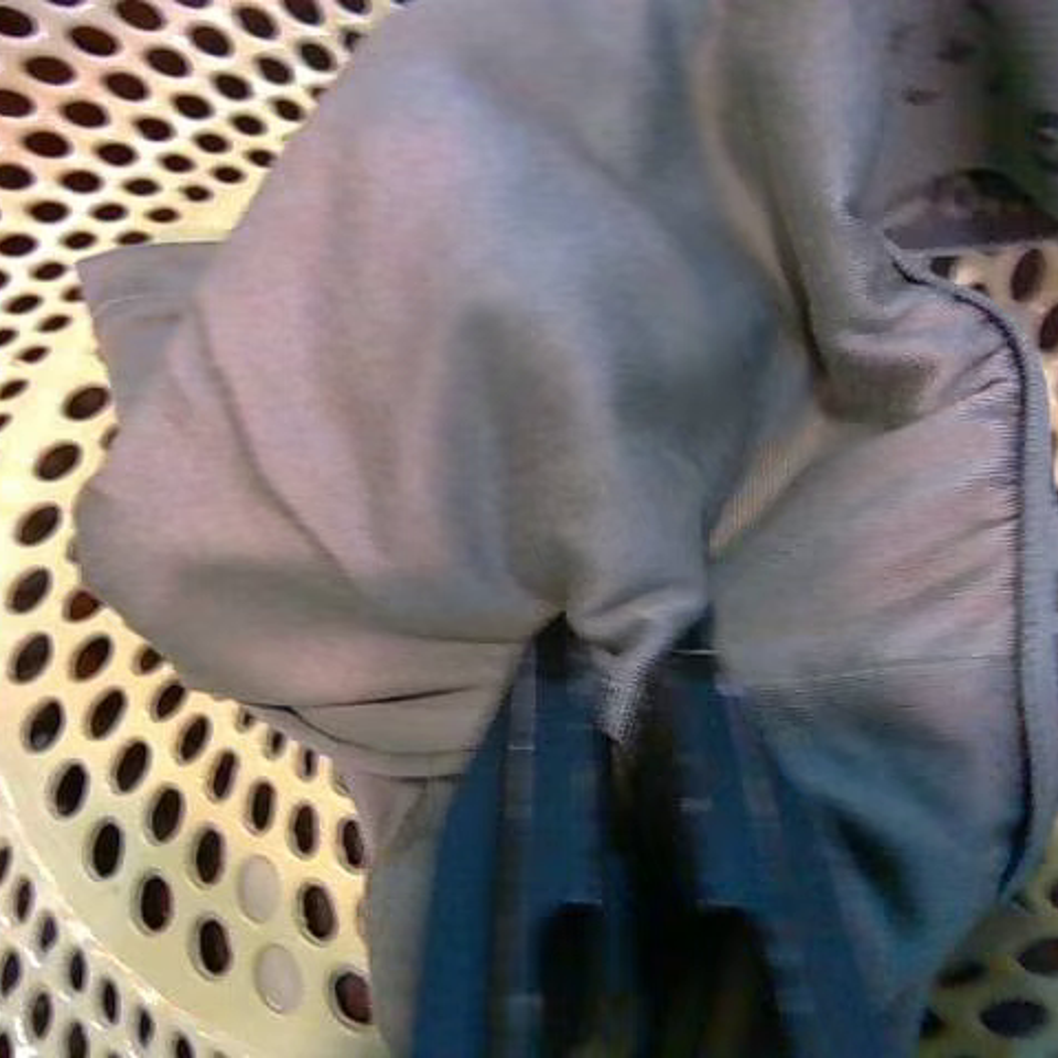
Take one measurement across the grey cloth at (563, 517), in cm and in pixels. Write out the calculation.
True span ≈ 12.4 cm
Edges: (80, 524), (1056, 511)
Apparent span = √((1056 - 80)² + (524 - 511)²) = 976 px
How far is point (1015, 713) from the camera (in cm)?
9.6
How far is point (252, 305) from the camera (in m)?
0.111
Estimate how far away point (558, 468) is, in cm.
9.3
